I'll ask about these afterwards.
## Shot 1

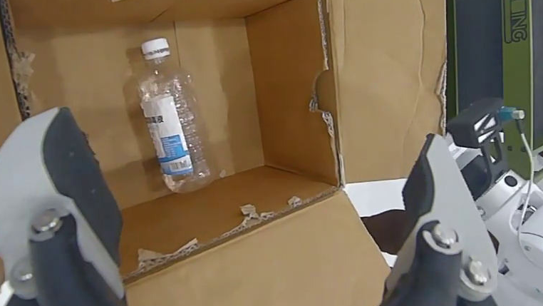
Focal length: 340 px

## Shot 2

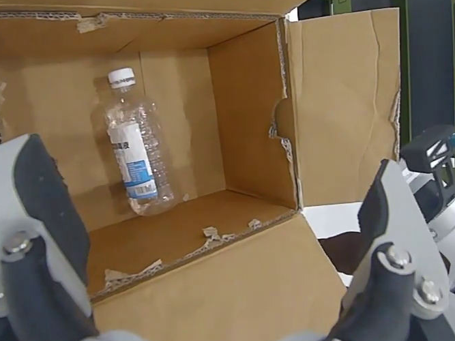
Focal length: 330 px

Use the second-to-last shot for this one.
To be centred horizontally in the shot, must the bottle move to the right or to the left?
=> right
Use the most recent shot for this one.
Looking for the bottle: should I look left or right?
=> left
